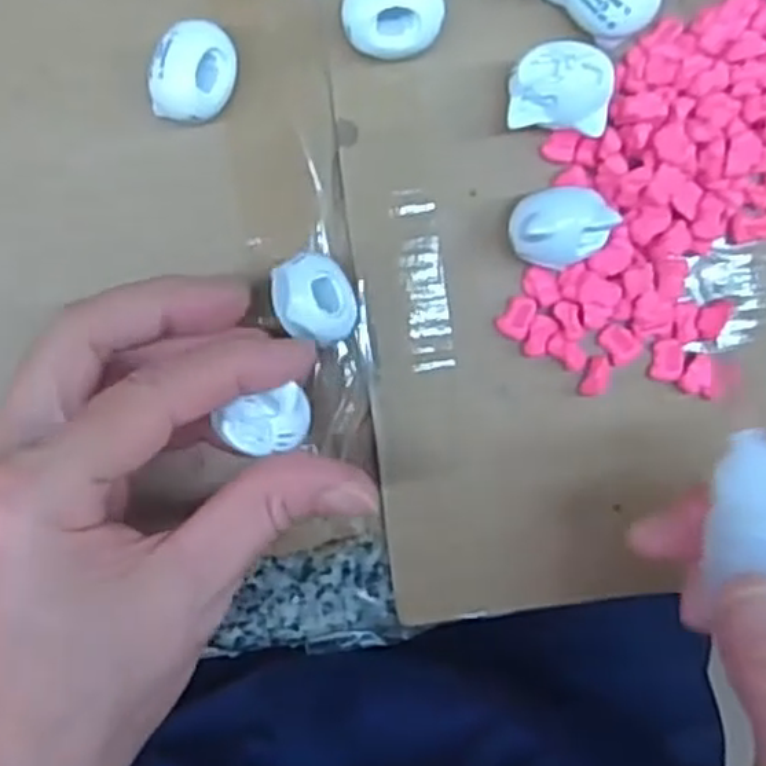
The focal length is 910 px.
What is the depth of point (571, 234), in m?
0.236
